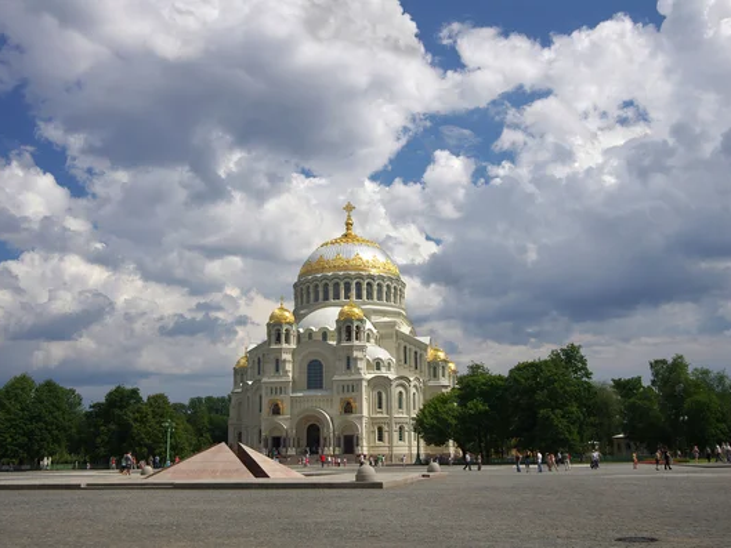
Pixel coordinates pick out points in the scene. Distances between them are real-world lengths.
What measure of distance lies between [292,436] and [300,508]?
53.4 meters

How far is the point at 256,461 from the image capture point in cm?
2983

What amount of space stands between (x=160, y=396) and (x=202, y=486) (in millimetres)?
42020

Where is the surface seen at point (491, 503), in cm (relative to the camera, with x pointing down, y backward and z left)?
(523, -1803, -287)

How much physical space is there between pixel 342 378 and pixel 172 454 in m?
15.8

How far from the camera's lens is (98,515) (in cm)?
1646

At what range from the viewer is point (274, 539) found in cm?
1187

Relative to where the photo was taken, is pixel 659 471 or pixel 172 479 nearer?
pixel 172 479

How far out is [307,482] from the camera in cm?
2659

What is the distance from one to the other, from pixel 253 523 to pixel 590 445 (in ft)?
173

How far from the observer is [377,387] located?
7093cm

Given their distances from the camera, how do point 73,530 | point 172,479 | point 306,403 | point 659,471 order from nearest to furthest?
point 73,530, point 172,479, point 659,471, point 306,403

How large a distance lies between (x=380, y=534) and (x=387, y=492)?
1164cm

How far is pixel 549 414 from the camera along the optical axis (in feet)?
165

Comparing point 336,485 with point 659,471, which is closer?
point 336,485

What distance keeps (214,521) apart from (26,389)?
192 ft

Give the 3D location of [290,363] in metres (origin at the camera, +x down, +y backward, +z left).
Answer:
(8.24, -72.82, 6.82)

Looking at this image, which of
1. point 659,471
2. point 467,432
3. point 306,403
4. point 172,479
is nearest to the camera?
point 172,479

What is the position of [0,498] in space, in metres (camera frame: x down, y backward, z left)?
(6.39, -22.77, 10.34)

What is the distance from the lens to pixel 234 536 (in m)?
12.3

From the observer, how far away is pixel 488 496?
20.6 meters

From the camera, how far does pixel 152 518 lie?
1566cm

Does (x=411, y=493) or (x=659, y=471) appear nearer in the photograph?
(x=411, y=493)
